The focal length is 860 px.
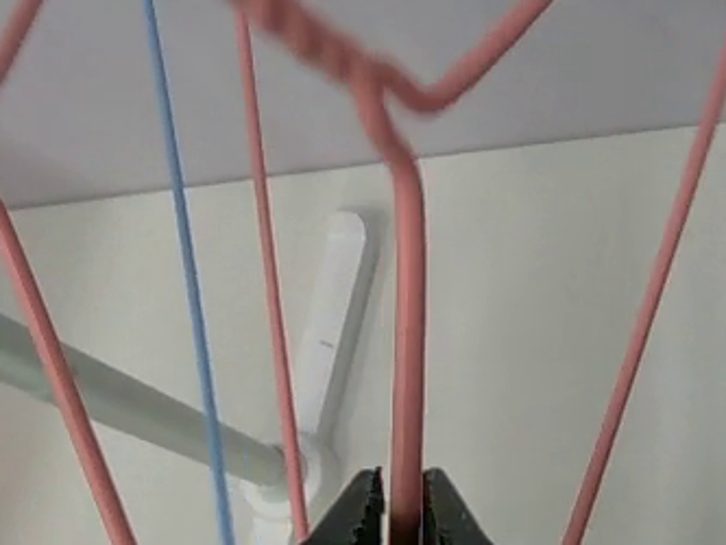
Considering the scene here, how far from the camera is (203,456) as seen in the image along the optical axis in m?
0.431

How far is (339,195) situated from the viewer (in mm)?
631

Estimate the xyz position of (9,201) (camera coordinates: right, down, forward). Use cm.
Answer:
(-31.1, -6.1, 78.5)

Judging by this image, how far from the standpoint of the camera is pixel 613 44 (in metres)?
0.472

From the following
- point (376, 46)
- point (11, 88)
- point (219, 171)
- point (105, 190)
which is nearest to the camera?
point (376, 46)

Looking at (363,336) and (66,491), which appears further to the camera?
(66,491)

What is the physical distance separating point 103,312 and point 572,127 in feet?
1.270

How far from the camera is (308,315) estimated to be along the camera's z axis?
0.572 m

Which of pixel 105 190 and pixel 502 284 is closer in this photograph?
pixel 502 284

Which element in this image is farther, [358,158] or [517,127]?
[358,158]

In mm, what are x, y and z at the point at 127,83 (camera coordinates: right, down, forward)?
(-153, -122, 585)

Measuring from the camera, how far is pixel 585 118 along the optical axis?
21.20 inches

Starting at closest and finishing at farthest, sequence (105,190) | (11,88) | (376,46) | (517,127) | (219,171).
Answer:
(376,46) < (517,127) < (11,88) < (219,171) < (105,190)

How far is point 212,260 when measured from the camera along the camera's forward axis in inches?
26.00

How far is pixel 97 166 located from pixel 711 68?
0.461 meters

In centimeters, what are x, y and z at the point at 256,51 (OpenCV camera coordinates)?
(-6.3, -13.0, 52.9)

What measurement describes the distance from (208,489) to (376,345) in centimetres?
15.1

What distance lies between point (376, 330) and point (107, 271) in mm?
260

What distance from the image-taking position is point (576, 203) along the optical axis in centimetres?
54.1

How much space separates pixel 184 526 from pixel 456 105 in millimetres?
329

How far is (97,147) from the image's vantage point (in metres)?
0.669

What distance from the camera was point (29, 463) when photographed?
0.658 meters

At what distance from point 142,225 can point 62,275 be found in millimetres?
85
